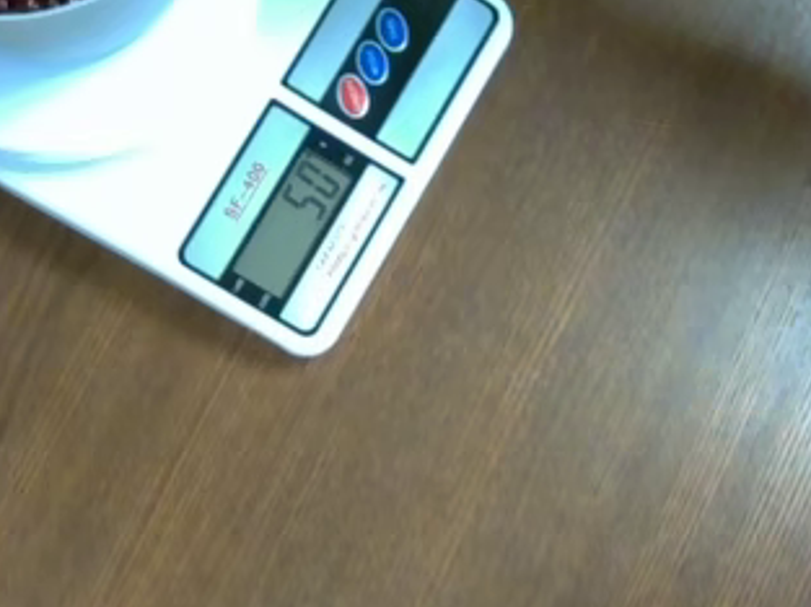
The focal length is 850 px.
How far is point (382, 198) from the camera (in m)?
0.301
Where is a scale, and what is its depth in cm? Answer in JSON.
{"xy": [231, 149], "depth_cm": 29.6}
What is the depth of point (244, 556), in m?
0.304
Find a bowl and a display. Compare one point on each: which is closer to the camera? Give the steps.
Bowl: pixel (84, 29), depth: about 25.0 cm
Display: pixel (301, 211), depth: about 29.8 cm
Comparison: 25.0 < 29.8
Closer: bowl
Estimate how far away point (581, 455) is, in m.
0.308
